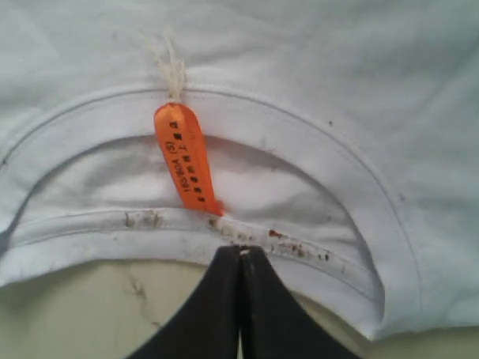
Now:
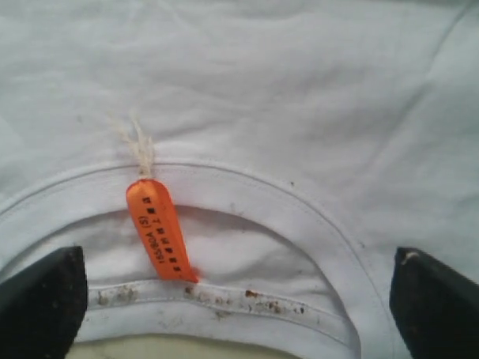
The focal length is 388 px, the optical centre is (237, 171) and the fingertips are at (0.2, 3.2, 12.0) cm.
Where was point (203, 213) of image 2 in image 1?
[232, 147]
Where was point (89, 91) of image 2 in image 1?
[125, 7]
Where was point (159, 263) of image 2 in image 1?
[184, 192]
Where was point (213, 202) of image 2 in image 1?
[243, 135]
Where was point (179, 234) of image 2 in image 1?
[205, 164]
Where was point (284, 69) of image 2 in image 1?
out of view
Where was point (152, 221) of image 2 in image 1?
[178, 147]
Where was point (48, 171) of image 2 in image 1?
[82, 88]
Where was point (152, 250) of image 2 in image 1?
[177, 177]
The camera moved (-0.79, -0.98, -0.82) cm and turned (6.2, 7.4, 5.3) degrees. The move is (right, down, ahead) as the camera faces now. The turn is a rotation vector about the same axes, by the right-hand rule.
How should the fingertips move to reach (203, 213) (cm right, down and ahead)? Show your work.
Match in image 1: (232, 147)
Lens distortion: small
Without the rotation = (232, 147) rotated by (-6.2, -7.4, -5.3) degrees = (181, 192)
Shift in x = 181 - 203 = -22 px
Pixels from centre = 181 - 237 = -56 px
Depth = (focal length × move right - pixels from centre × move ahead) / shift = (388 × (-0.79) - (-56) × (-0.82)) / (-22) = (-306.52 - 45.92) / (-22) = -352.44 / (-22) = 16.0 cm
Right of the camera = (x - centre x) × depth / focal length = (203 - 237) × 16.0 / 388 = -1.4 cm
Down from the camera = (y - centre y) × depth / focal length = (213 - 171) × 16.0 / 388 = 1.7 cm
Offset = (right, down, depth) - fingertips = (-1.4, 1.7, 16.0) - (0.2, 3.2, 12.0) = (-1.6, -1.5, 4.0) cm
If I closed now, would that point be between the fingertips? no
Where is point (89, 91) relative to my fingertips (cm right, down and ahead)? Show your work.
Match in image 1: (125, 7)
Lens distortion: small
Without the rotation = (125, 7) rotated by (-6.2, -7.4, -5.3) degrees = (61, 61)
Shift in y = 61 - 91 = -30 px
Pixels from centre = 61 - 171 = -110 px
Depth = (focal length × move down - pixels from centre × move ahead) / shift = (388 × (-0.98) - (-110) × (-0.82)) / (-30) = (-380.24 - 90.2) / (-30) = -470.44 / (-30) = 15.7 cm
Right of the camera = (x - centre x) × depth / focal length = (89 - 237) × 15.7 / 388 = -6.0 cm
Down from the camera = (y - centre y) × depth / focal length = (91 - 171) × 15.7 / 388 = -3.2 cm
Offset = (right, down, depth) - fingertips = (-6.0, -3.2, 15.7) - (0.2, 3.2, 12.0) = (-6.2, -6.4, 3.7) cm
If I closed now, would that point be between the fingertips? no
